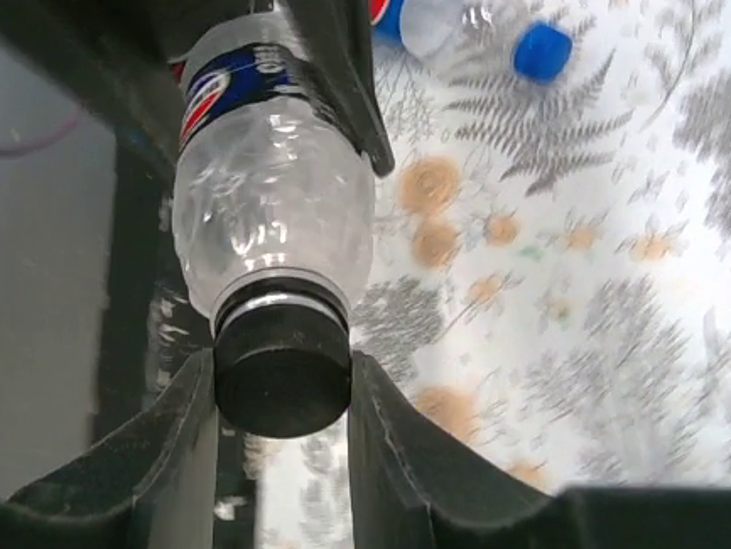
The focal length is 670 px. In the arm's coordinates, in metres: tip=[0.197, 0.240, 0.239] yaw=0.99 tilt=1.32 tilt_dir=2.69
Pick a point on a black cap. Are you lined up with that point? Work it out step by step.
Black cap: pixel (284, 352)
Going straight down, the gripper lands at: (288, 369)
Error right in the image ~ 0.008 m
Error up in the image ~ -0.002 m
Image right, in the arm's axes = (cos(yaw), sin(yaw)) = (cos(0.99), sin(0.99)) = (0.549, 0.836)
Image up, in the arm's axes = (-sin(yaw), cos(yaw)) = (-0.836, 0.549)
Move = error right * image right + error up * image up = 0.008 * (0.549, 0.836) + (-0.002) * (-0.836, 0.549) = (0.006, 0.006) m
Target = tip + move = (0.197, 0.240) + (0.006, 0.006) = (0.203, 0.246) m
Length of the move = sqrt(0.006**2 + 0.006**2) = 0.008 m
Lined up (within 0.02 m)? 0.008 < 0.02, so yes
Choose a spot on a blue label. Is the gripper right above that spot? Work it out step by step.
Blue label: pixel (254, 73)
Going straight down, the gripper lands at: (288, 369)
Error right in the image ~ -0.011 m
Error up in the image ~ 0.088 m
Image right, in the arm's axes = (cos(yaw), sin(yaw)) = (cos(0.99), sin(0.99)) = (0.549, 0.836)
Image up, in the arm's axes = (-sin(yaw), cos(yaw)) = (-0.836, 0.549)
Move = error right * image right + error up * image up = -0.011 * (0.549, 0.836) + 0.088 * (-0.836, 0.549) = (-0.080, 0.039) m
Target = tip + move = (0.197, 0.240) + (-0.080, 0.039) = (0.117, 0.279) m
Length of the move = sqrt((-0.080)**2 + 0.039**2) = 0.089 m
Lined up (within 0.02 m)? 0.089 >= 0.02, so no
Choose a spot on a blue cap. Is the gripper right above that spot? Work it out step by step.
Blue cap: pixel (542, 49)
Going straight down, the gripper lands at: (288, 369)
Error right in the image ~ 0.064 m
Error up in the image ~ 0.220 m
Image right, in the arm's axes = (cos(yaw), sin(yaw)) = (cos(0.99), sin(0.99)) = (0.549, 0.836)
Image up, in the arm's axes = (-sin(yaw), cos(yaw)) = (-0.836, 0.549)
Move = error right * image right + error up * image up = 0.064 * (0.549, 0.836) + 0.220 * (-0.836, 0.549) = (-0.149, 0.174) m
Target = tip + move = (0.197, 0.240) + (-0.149, 0.174) = (0.048, 0.414) m
Length of the move = sqrt((-0.149)**2 + 0.174**2) = 0.229 m
Lined up (within 0.02 m)? 0.229 >= 0.02, so no
